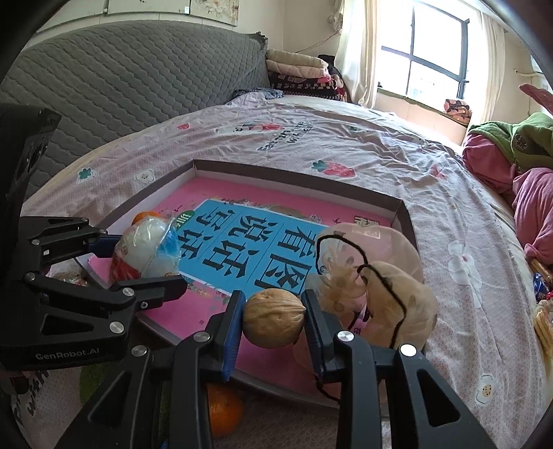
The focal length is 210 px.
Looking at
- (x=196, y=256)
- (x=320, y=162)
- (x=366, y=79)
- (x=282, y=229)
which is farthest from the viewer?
(x=366, y=79)

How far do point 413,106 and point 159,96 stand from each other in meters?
2.665

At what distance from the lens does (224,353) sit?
0.069 metres

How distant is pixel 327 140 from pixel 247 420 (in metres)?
0.513

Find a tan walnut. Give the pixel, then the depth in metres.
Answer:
(273,318), 0.094 metres

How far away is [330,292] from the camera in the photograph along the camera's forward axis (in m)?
0.126

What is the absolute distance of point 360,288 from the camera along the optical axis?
11.6cm

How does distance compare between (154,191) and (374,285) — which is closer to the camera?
(374,285)

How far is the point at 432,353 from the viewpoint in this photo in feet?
0.375

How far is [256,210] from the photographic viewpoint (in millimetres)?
240

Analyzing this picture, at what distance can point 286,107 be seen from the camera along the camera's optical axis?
0.714 meters

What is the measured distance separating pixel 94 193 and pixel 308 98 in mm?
1456

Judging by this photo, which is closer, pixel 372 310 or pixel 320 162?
pixel 372 310

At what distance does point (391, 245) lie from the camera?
11.4cm

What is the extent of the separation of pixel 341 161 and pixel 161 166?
1.071 feet

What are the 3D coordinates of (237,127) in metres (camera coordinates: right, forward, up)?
(-0.096, 0.493, 0.301)

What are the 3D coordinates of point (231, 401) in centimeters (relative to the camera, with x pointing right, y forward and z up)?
(-2.2, 8.3, -8.1)

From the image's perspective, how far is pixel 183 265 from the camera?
17.6 centimetres
